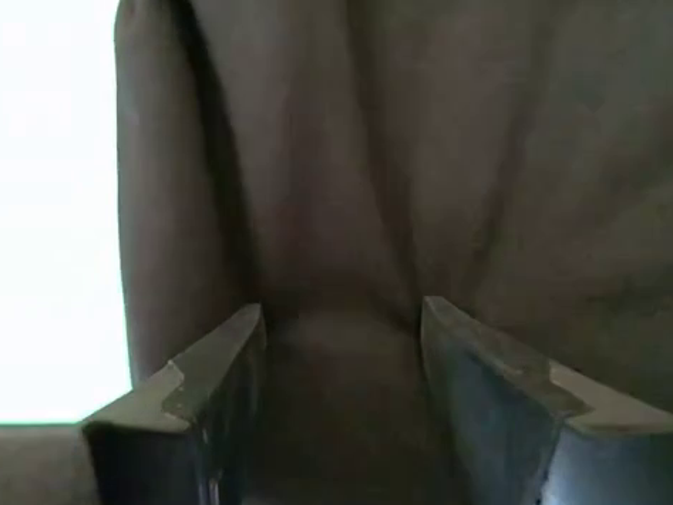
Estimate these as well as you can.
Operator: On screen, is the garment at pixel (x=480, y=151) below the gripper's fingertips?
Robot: No.
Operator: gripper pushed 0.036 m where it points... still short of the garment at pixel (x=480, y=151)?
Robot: no
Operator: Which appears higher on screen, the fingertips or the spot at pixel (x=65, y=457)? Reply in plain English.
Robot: The fingertips are higher in the picture.
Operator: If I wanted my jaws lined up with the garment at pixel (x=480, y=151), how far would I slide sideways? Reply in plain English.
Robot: 0.034 m to the right to line up with the garment at pixel (x=480, y=151).
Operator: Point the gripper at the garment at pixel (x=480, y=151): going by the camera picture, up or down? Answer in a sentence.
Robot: Move the hand up.
